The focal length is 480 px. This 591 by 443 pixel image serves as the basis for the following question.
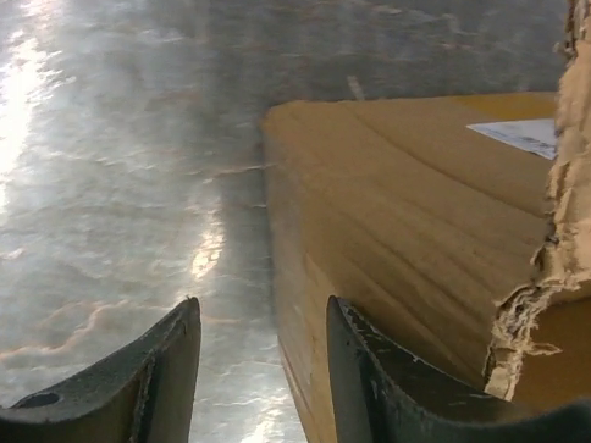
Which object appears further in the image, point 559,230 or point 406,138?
point 406,138

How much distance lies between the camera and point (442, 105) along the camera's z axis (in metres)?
0.236

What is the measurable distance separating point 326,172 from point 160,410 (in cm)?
10.5

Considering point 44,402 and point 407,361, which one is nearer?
point 44,402

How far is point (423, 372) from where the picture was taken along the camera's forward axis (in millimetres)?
89

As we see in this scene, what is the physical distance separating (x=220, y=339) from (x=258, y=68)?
6.16 inches

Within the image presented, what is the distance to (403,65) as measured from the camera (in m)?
0.247

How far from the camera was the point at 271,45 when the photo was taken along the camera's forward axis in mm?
223

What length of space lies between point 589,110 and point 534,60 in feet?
0.672

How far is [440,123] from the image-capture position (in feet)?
0.661

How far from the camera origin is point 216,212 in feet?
0.818

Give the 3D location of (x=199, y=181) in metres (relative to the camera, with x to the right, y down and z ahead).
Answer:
(-0.048, -0.020, 0.239)

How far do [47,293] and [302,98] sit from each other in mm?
164

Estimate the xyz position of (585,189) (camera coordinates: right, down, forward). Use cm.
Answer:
(5.4, -0.6, 9.3)

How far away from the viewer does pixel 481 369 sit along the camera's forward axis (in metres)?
0.107

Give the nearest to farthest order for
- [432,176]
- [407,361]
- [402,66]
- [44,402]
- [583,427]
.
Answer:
[583,427] → [44,402] → [407,361] → [432,176] → [402,66]

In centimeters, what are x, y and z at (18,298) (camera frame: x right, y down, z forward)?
(-14.2, 3.9, 23.5)

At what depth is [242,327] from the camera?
0.285 meters

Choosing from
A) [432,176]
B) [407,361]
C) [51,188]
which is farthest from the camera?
[51,188]

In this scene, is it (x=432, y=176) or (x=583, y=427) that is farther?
(x=432, y=176)

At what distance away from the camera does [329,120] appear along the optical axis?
21.4 centimetres

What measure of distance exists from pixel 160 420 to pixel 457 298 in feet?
0.230

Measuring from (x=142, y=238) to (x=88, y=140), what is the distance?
5.5 centimetres
